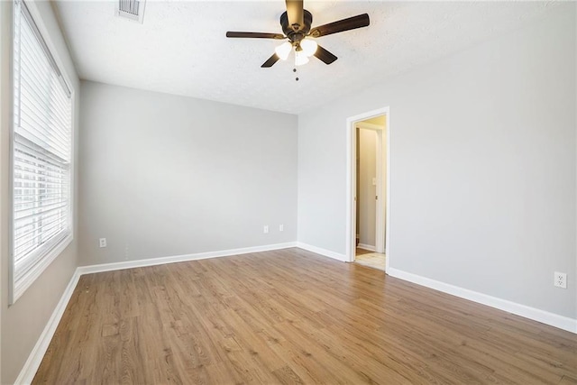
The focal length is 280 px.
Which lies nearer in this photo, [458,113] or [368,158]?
[458,113]

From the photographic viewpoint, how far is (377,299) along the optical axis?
2.78 metres

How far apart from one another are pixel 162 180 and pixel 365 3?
3335 mm

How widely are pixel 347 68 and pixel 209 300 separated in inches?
114

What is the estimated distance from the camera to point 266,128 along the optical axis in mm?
4938

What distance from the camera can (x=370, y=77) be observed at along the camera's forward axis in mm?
3457

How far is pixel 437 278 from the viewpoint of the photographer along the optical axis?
10.0 feet

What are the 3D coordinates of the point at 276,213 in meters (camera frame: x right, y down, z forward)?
(-0.22, 0.37, 5.06)

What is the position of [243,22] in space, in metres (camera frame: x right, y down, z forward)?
(-0.37, -1.42, 2.34)

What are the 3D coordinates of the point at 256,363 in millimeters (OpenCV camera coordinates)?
(-202, 1079, 1772)

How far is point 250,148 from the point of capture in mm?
4781

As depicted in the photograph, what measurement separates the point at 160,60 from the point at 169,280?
8.12ft

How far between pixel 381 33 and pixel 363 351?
257 cm

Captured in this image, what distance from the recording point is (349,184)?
418 centimetres

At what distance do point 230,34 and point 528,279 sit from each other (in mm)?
3180

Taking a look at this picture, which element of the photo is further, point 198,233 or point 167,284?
point 198,233

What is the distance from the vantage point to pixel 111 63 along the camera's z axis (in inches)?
122

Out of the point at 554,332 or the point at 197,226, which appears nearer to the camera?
the point at 554,332

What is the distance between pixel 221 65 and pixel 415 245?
3.01m

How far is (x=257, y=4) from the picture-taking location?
2.11m

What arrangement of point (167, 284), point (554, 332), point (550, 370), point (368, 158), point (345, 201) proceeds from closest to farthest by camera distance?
point (550, 370) < point (554, 332) < point (167, 284) < point (345, 201) < point (368, 158)

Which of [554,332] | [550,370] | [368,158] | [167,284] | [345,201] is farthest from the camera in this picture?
[368,158]

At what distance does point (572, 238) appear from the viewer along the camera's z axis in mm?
2152
